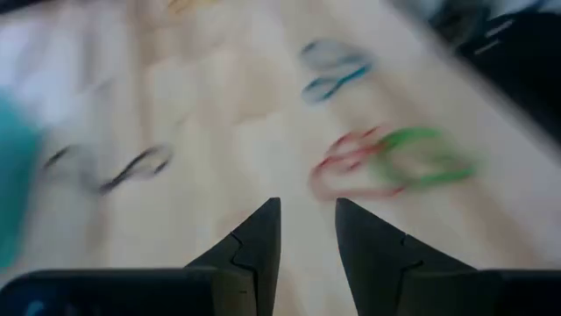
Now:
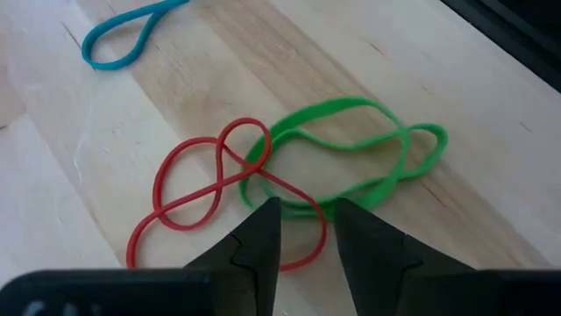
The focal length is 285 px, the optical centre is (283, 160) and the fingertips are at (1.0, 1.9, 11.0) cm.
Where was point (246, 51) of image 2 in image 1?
[382, 99]
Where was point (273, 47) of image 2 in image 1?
[394, 100]
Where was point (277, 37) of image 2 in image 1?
[397, 96]
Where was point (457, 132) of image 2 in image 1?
[486, 161]
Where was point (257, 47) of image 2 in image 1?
[387, 100]
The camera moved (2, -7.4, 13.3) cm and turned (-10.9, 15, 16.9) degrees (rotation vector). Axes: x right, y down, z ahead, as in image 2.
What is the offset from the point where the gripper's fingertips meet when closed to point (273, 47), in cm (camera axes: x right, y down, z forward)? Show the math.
Match in image 1: (394, 100)
Lens distortion: small, but the shift is too small to rely on once the turn is undone
Depth by eye ~ 13.2 cm
Right of the camera = (x - centre x) * depth / focal length = (273 - 283) * 13.2 / 285 = -0.5 cm
Down from the camera = (y - centre y) * depth / focal length = (47 - 160) * 13.2 / 285 = -5.2 cm
From the fingertips = (right, down, depth) - fingertips = (-0.5, -5.2, 13.2) - (1.0, 1.9, 11.0) = (-1.5, -7.1, 2.2) cm
Would the fingertips close on that exact spot? no
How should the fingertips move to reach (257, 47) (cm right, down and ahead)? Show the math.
Match in image 1: (387, 100)
Lens distortion: small, but the shift is too small to rely on once the turn is undone
Depth by eye ~ 13.2 cm
Right of the camera = (x - centre x) * depth / focal length = (257 - 283) * 13.2 / 285 = -1.2 cm
Down from the camera = (y - centre y) * depth / focal length = (47 - 160) * 13.2 / 285 = -5.2 cm
From the fingertips = (right, down, depth) - fingertips = (-1.2, -5.2, 13.2) - (1.0, 1.9, 11.0) = (-2.2, -7.1, 2.2) cm
Would the fingertips close on that exact spot? no
